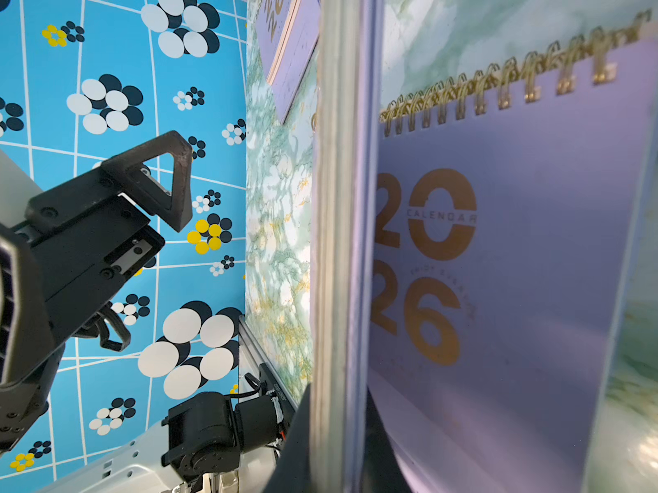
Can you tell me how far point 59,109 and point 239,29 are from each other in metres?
0.38

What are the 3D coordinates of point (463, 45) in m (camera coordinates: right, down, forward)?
(0.079, -0.110, 0.161)

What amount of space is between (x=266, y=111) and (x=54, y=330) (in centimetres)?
41.9

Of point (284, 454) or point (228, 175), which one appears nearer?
point (284, 454)

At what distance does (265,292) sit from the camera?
49.2 cm

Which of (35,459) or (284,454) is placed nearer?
(284,454)

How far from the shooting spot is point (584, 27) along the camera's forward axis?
114 mm

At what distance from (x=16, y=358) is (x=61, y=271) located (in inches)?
2.16

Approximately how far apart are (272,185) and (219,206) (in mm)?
240

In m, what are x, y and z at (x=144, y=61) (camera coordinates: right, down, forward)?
(-0.364, -0.341, 0.533)

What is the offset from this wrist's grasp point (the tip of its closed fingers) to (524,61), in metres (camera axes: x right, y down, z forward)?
(0.094, -0.133, 0.036)

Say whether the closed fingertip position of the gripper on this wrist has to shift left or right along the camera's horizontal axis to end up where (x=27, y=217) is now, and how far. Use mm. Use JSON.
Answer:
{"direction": "left", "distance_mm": 178}

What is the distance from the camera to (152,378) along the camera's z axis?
0.61 m

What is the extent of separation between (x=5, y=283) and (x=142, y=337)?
1.894 ft

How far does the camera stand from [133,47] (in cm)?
52.1

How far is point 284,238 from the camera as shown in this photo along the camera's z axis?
0.40 meters

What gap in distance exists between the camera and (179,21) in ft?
1.81

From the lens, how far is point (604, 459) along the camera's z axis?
0.374ft

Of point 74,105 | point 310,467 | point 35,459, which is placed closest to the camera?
point 310,467

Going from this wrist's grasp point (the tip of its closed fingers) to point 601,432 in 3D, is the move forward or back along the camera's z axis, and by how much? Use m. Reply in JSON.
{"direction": "forward", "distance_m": 0.019}

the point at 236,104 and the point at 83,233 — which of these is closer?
the point at 83,233

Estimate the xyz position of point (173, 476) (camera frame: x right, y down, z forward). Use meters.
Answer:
(-0.186, 0.256, 0.332)

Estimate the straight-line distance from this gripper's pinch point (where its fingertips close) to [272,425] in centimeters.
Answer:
36.8

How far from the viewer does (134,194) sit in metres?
0.20

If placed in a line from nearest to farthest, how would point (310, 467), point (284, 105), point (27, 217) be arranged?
point (310, 467), point (27, 217), point (284, 105)

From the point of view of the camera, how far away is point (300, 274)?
361mm
